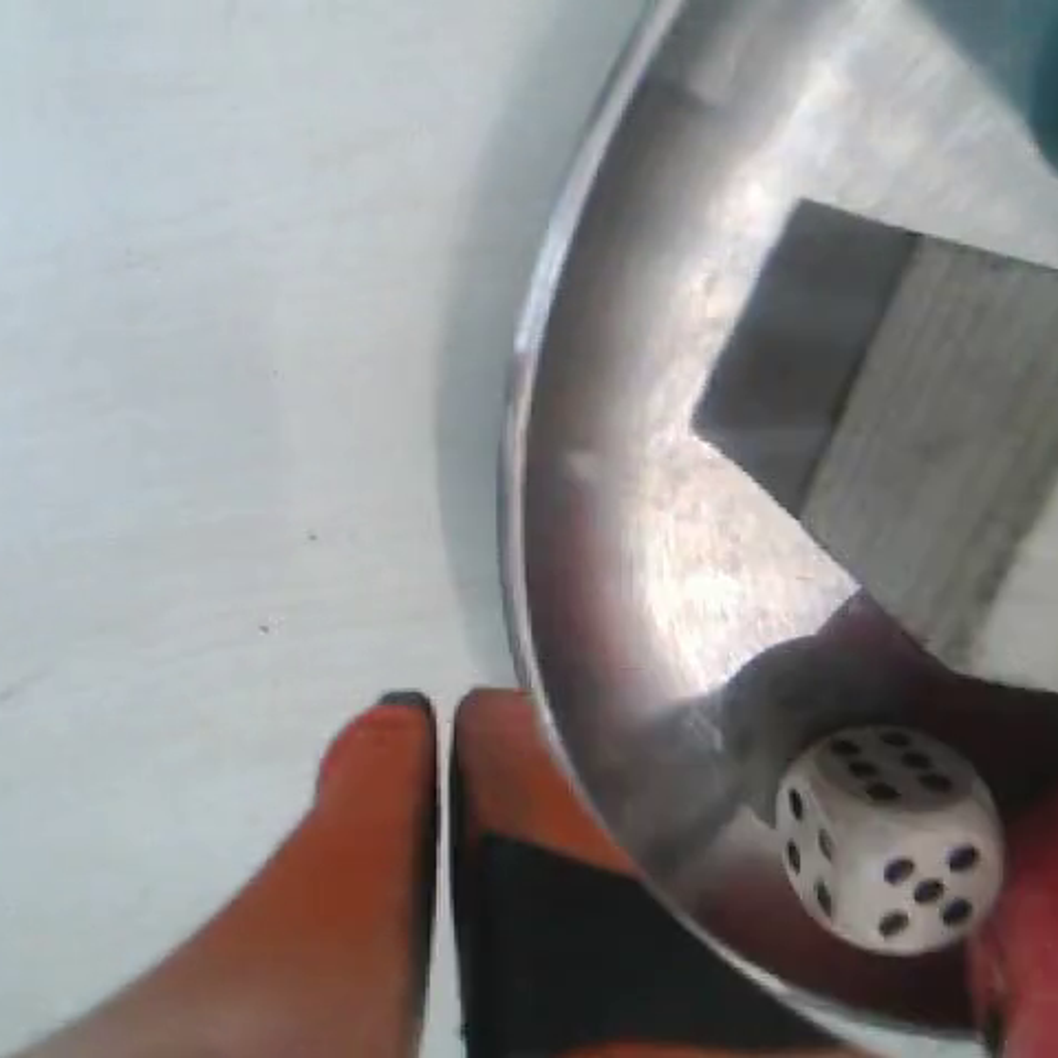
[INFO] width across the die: 3.6 centimeters
